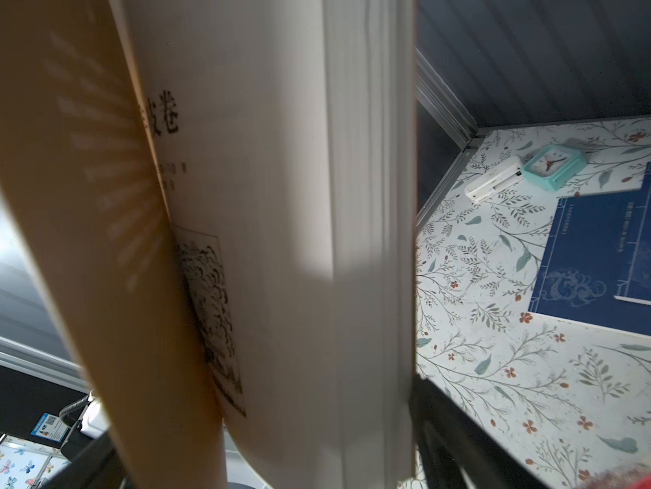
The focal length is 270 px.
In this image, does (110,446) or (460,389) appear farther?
(460,389)

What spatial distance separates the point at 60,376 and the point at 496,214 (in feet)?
3.30

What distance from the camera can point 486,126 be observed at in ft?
2.34

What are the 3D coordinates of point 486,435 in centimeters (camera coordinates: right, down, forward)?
(4.0, 4.4, 7.3)

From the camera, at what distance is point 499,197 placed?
0.57 m

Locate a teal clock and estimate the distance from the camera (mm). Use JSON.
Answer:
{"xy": [553, 165], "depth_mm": 496}

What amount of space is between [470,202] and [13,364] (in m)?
1.04

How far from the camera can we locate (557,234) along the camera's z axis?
460 millimetres

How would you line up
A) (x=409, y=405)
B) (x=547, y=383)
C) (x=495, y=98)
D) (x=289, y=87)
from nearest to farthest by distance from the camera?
(x=289, y=87)
(x=409, y=405)
(x=547, y=383)
(x=495, y=98)

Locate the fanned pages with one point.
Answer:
(366,212)

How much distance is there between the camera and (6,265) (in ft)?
1.60

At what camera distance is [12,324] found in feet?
1.72

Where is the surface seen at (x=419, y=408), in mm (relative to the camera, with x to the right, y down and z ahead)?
(30, 50, 94)

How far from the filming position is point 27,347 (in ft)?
1.79

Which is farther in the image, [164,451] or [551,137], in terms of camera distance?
[551,137]

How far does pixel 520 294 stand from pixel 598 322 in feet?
0.31

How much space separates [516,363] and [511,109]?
19.04 inches

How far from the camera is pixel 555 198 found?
495 mm

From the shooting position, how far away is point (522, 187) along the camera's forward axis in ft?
1.80
